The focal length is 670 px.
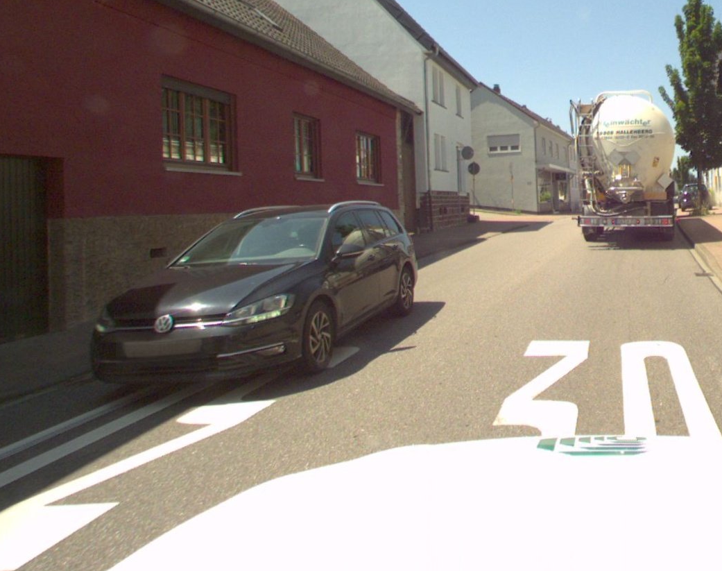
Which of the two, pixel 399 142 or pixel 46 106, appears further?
pixel 399 142

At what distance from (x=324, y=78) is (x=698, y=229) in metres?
11.4

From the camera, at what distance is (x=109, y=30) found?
10.7 m

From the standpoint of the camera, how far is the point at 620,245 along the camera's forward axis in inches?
640

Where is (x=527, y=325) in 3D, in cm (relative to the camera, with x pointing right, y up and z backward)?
(183, -47, -740)

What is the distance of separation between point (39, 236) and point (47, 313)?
3.20 feet

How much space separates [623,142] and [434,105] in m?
13.8

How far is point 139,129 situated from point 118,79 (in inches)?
31.3

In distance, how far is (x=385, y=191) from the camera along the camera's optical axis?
21.9 meters

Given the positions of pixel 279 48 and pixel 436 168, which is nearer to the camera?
pixel 279 48

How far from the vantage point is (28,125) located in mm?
9506

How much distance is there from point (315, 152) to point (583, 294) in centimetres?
979

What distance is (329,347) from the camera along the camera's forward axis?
6758mm

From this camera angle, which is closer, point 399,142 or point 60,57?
point 60,57

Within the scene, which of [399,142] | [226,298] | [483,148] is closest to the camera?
[226,298]

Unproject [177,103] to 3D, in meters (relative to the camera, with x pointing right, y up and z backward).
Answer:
(-2.85, 3.03, -12.40)

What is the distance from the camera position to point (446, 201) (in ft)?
95.0

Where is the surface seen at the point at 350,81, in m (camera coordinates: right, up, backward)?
(-0.21, 5.06, -17.45)

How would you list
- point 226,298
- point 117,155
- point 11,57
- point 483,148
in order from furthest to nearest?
point 483,148 → point 117,155 → point 11,57 → point 226,298

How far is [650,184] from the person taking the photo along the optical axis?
15.0 metres

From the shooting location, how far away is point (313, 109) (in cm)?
1690

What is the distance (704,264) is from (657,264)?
90 cm

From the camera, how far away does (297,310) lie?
21.4ft
